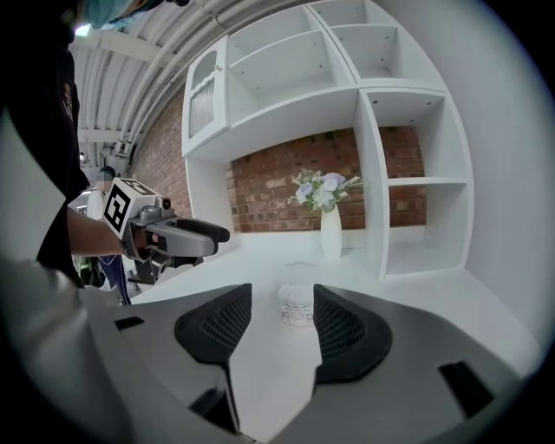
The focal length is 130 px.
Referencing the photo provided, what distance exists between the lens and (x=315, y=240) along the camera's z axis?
0.577 m

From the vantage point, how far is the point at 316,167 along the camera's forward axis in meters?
0.589

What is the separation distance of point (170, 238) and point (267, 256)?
1.582ft

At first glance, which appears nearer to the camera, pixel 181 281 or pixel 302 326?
pixel 302 326

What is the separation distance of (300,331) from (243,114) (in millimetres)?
703

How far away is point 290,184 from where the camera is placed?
0.656 metres

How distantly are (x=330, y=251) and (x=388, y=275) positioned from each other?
0.212 metres

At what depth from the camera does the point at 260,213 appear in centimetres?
76.5

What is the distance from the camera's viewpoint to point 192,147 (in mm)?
451

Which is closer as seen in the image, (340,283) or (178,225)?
(178,225)

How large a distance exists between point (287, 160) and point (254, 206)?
324 millimetres

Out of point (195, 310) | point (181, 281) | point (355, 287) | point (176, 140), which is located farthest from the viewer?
point (176, 140)

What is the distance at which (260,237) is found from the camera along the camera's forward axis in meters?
0.696

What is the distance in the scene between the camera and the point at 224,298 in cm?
6.4

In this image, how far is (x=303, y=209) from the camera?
65.5 centimetres

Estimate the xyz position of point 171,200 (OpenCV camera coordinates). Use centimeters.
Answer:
(-119.8, -22.9, 120.6)

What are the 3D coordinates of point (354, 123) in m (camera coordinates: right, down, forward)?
(0.277, -0.361, 0.378)

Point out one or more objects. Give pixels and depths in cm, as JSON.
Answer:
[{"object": "lid", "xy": [299, 263], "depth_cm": 48.0}, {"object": "container", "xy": [297, 306], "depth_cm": 20.0}]
